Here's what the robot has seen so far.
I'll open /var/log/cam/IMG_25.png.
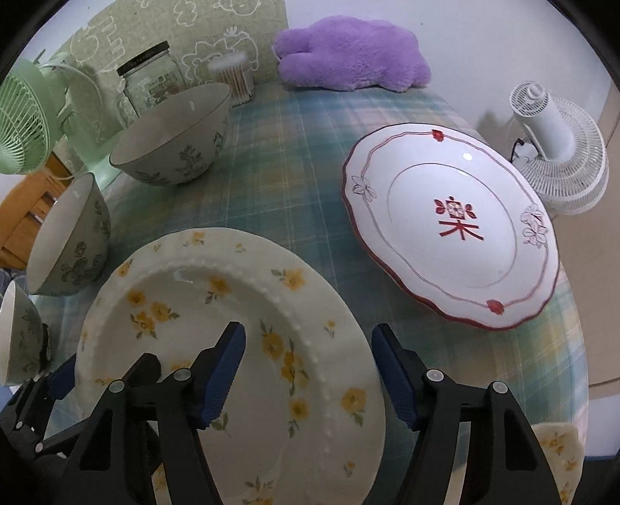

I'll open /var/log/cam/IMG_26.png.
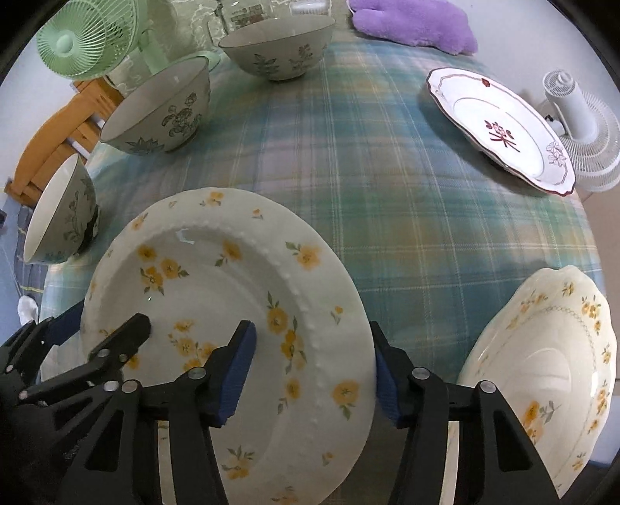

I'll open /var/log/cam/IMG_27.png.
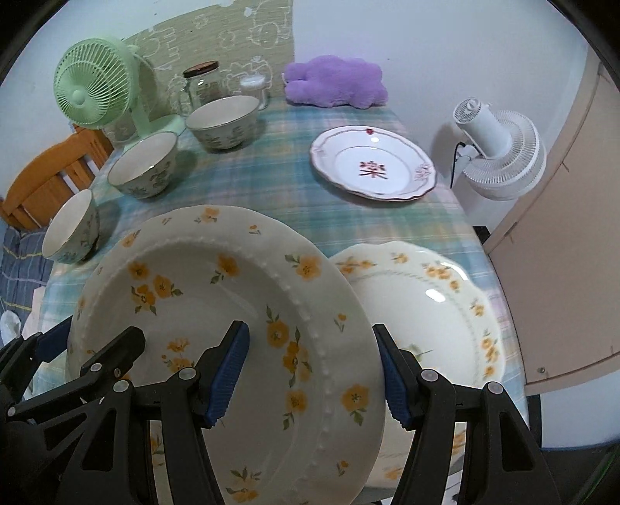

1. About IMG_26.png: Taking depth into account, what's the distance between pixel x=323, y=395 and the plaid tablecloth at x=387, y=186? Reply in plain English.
It comes to 13.3 centimeters.
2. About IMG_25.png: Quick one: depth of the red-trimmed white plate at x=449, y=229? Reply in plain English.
Maybe 14.7 centimeters.
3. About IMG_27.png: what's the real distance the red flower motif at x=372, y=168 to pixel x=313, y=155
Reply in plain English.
Close to 8.9 centimeters.
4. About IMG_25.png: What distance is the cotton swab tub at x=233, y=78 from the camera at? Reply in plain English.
Depth: 23.1 centimeters.
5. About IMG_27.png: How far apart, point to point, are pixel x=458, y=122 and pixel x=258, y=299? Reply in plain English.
Estimated: 59.1 centimeters.
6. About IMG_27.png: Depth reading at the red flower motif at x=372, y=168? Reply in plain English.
About 31.1 centimeters from the camera.
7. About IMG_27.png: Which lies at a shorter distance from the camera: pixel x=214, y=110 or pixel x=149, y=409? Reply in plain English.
pixel x=149, y=409
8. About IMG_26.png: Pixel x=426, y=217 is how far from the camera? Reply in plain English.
Maybe 14.0 centimeters.
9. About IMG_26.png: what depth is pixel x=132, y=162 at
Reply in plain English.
I'd say 20.5 centimeters.
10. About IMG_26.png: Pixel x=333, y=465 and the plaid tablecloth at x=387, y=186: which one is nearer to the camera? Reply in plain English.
That's pixel x=333, y=465.
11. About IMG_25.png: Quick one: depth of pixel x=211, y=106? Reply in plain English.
I'd say 17.7 centimeters.
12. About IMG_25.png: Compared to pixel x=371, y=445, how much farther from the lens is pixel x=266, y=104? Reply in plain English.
Pixel x=266, y=104 sits 18.4 centimeters further back.
